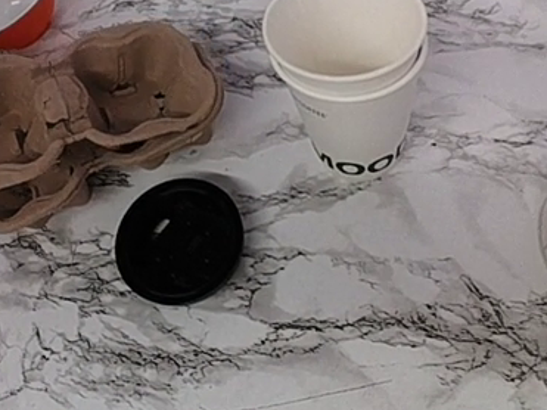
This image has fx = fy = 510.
- Please report the distance between the lens and the point at (x=431, y=106).
- 37.1 cm.
- What distance separates the point at (x=435, y=31) from the camera?
- 40.5 cm.
- Is the separation between the point at (x=532, y=406) and the camera under 63 cm?
- Yes.
- Compute the norm of the vector from the point at (x=435, y=31) to the point at (x=431, y=106).
- 8.3 cm.
- What's farther from the viewpoint: the point at (x=344, y=286) or the point at (x=131, y=199)?
- The point at (x=131, y=199).
- Is it the point at (x=252, y=67) or the point at (x=364, y=205) that's closer to the camera?
- The point at (x=364, y=205).
